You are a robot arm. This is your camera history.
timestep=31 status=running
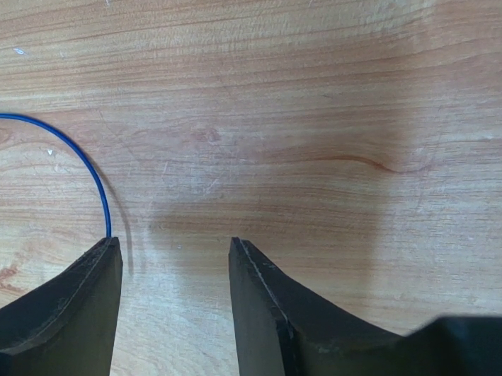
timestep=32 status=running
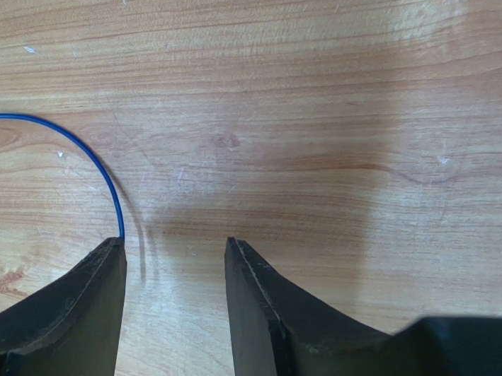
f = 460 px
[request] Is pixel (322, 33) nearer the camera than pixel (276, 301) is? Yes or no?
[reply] No
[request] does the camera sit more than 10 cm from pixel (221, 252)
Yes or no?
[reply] Yes
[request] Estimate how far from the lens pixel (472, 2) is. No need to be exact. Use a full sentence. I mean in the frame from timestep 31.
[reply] In camera coordinates, pixel (472, 2) has a depth of 13 cm.
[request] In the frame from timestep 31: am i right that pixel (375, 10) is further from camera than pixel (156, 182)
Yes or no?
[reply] No
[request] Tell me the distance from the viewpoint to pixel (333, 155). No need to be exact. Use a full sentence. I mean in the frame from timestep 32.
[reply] The image puts pixel (333, 155) at a depth of 14 cm.
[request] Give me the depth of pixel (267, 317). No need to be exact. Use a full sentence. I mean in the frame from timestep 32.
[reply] The distance between the lens and pixel (267, 317) is 8 cm.
